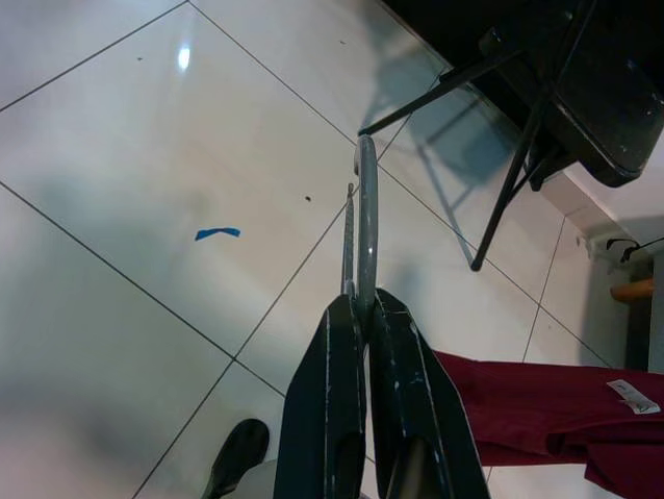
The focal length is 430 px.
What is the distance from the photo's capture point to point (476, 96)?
1.260 meters

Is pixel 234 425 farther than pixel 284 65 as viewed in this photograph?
No

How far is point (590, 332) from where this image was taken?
114.3 centimetres

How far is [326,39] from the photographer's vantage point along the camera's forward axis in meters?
1.077

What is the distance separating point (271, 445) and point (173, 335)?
0.809 ft

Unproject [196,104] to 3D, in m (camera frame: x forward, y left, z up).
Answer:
(0.865, 0.276, 0.294)

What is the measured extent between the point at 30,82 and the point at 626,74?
1117 mm

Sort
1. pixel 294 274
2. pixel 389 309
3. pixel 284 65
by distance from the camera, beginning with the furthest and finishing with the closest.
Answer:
pixel 284 65 → pixel 294 274 → pixel 389 309

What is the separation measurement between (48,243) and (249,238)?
0.326 m

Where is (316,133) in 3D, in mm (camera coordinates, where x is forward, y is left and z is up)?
(969, 35, 263)

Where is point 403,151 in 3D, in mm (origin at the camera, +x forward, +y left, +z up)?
(1065, -178, 245)

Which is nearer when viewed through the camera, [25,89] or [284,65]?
[25,89]

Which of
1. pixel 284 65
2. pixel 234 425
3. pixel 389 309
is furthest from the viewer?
pixel 284 65

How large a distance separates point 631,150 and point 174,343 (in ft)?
2.844

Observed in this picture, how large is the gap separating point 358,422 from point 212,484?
689 mm

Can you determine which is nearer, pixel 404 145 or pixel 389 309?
pixel 389 309

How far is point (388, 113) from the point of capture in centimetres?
108.9

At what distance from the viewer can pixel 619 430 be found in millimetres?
422

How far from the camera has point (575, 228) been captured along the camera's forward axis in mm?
1244

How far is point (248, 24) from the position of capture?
978mm

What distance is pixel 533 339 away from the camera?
1040 millimetres

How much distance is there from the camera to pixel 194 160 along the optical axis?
2.717ft

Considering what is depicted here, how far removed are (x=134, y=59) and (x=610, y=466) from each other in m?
0.977
